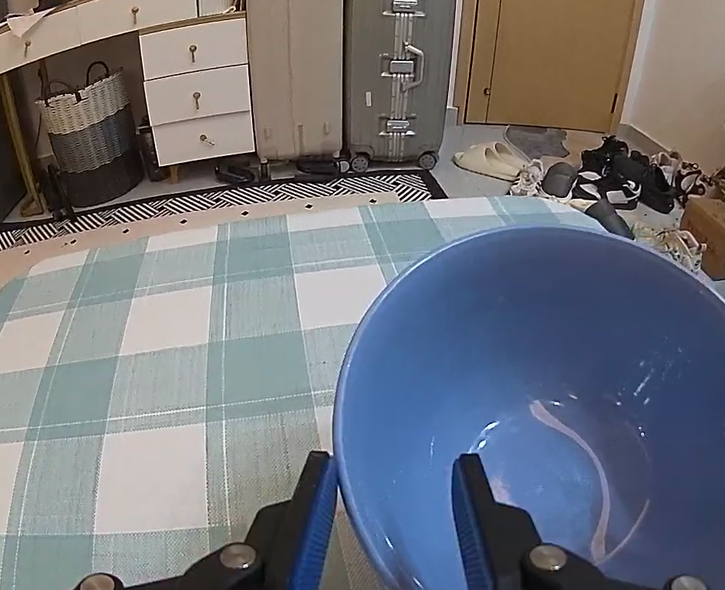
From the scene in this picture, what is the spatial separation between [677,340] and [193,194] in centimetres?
189.0

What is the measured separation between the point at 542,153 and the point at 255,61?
149.0cm

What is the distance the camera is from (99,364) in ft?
1.30

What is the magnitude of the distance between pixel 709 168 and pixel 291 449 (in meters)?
2.64

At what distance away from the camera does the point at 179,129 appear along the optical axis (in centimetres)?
173.6

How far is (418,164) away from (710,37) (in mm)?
1853

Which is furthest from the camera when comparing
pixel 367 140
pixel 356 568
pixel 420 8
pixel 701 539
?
pixel 367 140

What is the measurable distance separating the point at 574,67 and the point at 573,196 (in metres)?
1.17

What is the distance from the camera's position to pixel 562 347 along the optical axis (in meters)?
0.22

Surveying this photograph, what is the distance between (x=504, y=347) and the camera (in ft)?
0.72

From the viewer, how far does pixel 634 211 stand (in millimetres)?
1806

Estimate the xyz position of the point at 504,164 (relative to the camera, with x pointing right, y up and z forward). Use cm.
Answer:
(61.6, 58.8, 198.5)

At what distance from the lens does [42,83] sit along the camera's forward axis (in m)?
1.59

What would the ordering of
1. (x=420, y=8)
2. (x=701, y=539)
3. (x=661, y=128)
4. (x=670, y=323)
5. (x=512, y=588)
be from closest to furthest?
(x=512, y=588) < (x=701, y=539) < (x=670, y=323) < (x=420, y=8) < (x=661, y=128)

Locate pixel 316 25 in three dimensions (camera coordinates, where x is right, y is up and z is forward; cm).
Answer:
(-18.3, 99.6, 154.5)

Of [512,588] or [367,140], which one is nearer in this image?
[512,588]

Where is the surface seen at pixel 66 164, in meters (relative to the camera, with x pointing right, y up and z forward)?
(-1.280, 0.594, 1.708)

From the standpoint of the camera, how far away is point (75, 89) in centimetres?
154.2

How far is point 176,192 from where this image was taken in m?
1.87

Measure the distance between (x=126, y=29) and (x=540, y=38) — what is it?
6.750 feet

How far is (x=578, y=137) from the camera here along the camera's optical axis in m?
2.55

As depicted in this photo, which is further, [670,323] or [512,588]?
[670,323]

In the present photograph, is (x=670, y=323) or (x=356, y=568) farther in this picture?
(x=356, y=568)
